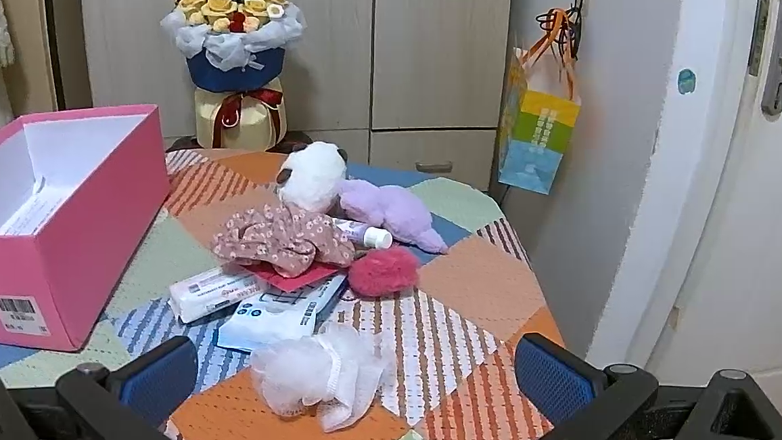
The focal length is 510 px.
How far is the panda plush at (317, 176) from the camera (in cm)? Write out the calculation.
Physical size ≈ 6.5 cm
Edge pixels: (281, 169), (342, 182)
Apparent size = √((342 - 281)² + (182 - 169)²) = 62 px
Depth = focal length × physical size / apparent size = 510 × 6.5 / 62 = 53.5 cm
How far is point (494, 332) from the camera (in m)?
0.406
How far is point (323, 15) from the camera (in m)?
1.107
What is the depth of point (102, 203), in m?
0.401
